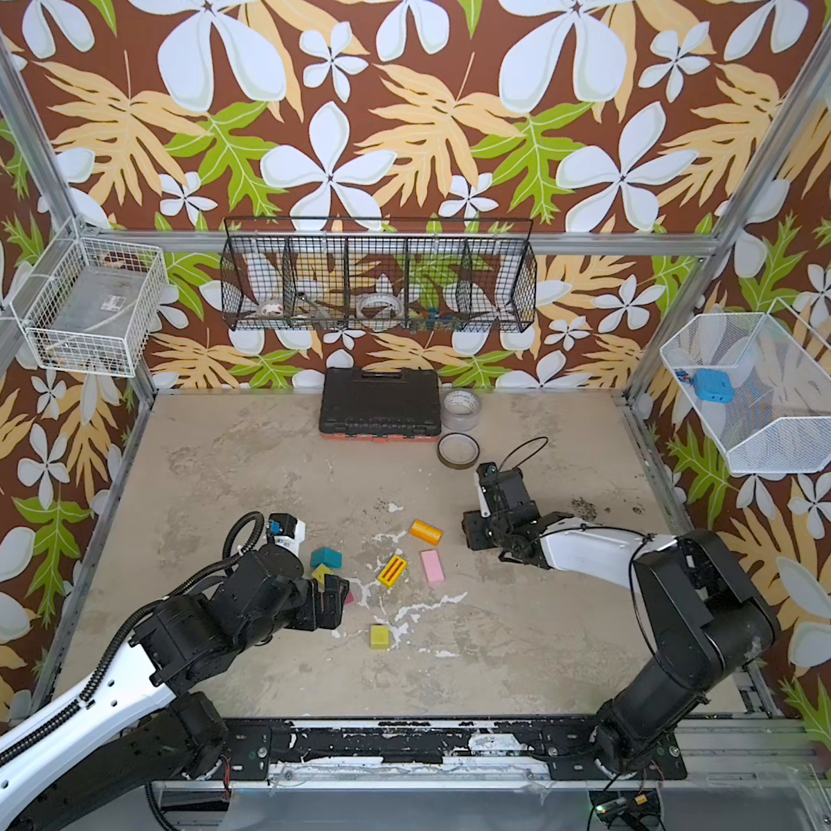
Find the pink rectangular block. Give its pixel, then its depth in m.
(434, 573), 0.935 m
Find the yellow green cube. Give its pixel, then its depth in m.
(380, 638), 0.835 m
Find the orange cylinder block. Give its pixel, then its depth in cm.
(426, 532), 98.0 cm
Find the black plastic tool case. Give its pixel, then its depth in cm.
(356, 405), 115.2 cm
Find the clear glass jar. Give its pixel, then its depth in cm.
(461, 409), 118.3 cm
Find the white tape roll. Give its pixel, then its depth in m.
(379, 307), 1.008 m
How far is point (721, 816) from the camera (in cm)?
71.8
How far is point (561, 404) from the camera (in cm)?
122.2
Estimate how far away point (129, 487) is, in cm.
106.6
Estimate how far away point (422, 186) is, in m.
0.879
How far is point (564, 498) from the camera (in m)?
1.048
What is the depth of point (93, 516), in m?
1.034
